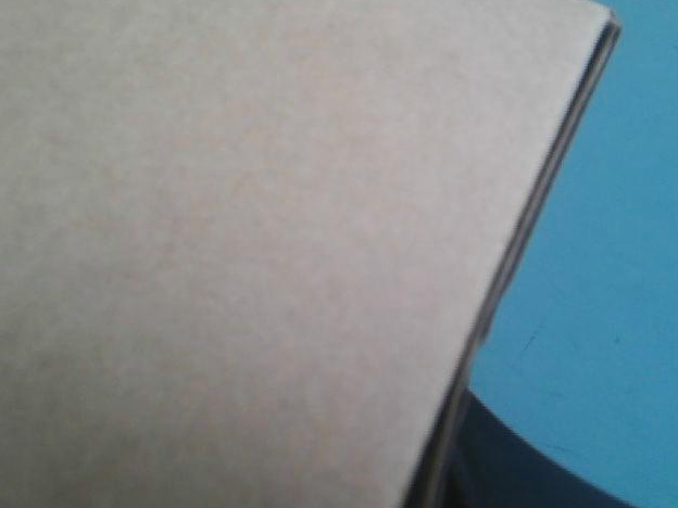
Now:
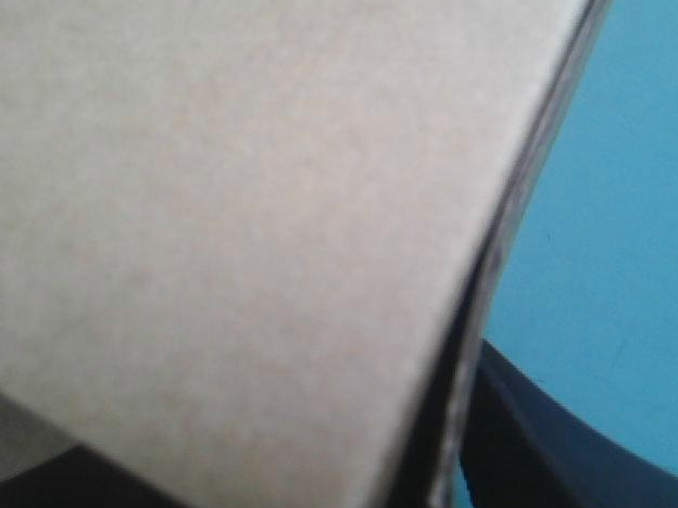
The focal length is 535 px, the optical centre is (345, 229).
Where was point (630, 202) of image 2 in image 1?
[557, 230]
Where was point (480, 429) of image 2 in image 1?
on the gripper
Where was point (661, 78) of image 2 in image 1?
[603, 114]
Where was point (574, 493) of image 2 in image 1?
on the gripper
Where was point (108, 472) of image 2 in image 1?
on the gripper
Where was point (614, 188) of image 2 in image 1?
[545, 215]
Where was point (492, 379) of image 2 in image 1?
on the gripper
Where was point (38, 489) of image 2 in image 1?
on the gripper
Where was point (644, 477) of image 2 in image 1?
on the gripper
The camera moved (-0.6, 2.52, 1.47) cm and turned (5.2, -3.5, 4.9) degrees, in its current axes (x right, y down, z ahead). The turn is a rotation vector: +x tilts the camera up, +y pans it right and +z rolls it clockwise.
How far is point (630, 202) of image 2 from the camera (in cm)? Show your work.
Same point in image 1: (557, 230)
Lens distortion: small
With the camera's turn undone = (557, 230) rotated by (-5.2, 3.5, -4.9) degrees = (598, 259)
Shift in y = 259 − 202 = 57 px
Pixels from centre = 259 − 229 = 30 px
Depth = (focal length × move down − pixels from centre × move ahead) ÷ shift = (535 × 2.52 − 30 × 1.47) ÷ 57 = (1348.2 − 44.1) ÷ 57 = 1304.1 ÷ 57 = 22.9 cm
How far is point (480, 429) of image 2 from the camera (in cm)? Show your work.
Same point in image 1: it moves with the camera, so can't triangulate
Depth by eye ≈ 9.9 cm
